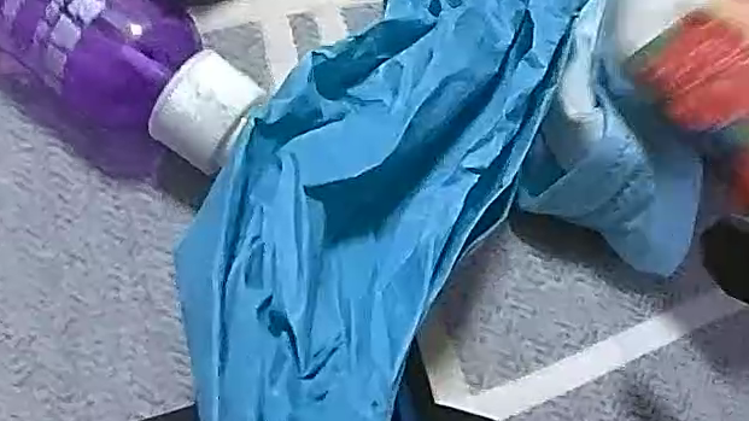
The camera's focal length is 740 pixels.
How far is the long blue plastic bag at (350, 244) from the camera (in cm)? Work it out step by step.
Real size ≈ 3.8 cm
Edges: (209, 192), (446, 280)
Size in the image = √((446 − 209)² + (280 − 192)²) = 253 px
Depth = focal length × real size / size in the image = 740 × 3.8 / 253 = 11.1 cm
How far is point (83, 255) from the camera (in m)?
0.156
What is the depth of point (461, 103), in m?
0.124
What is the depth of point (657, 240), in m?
0.157
